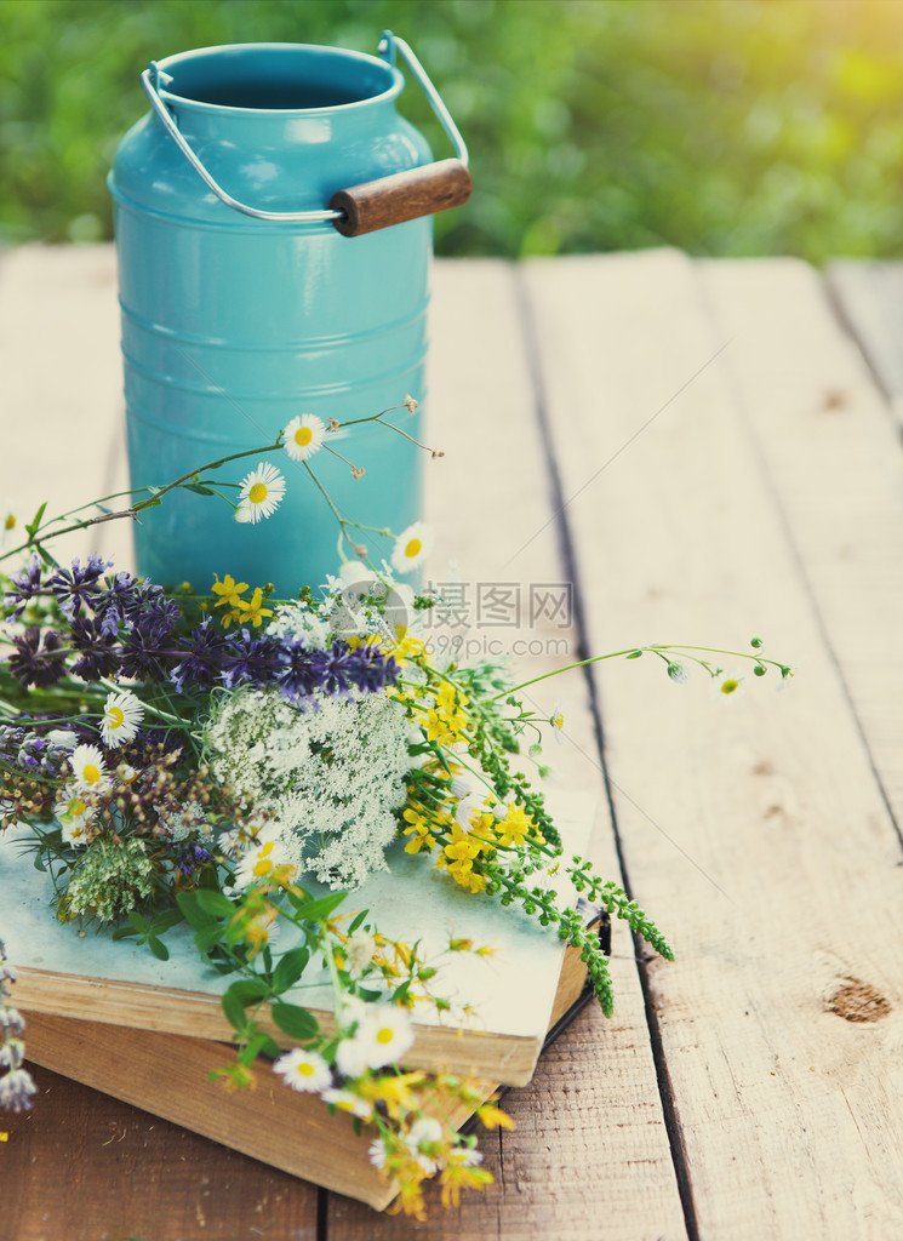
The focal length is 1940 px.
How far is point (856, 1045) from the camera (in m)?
0.74
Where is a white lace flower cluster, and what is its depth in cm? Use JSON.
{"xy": [316, 777], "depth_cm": 71.9}
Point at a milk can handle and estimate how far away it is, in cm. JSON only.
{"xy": [367, 194], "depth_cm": 76.7}
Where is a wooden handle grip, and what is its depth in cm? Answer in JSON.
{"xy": [401, 198], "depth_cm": 77.7}
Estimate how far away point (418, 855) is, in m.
0.76
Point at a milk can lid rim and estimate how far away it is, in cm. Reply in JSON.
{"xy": [283, 112], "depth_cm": 76.8}
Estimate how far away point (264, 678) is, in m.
0.71
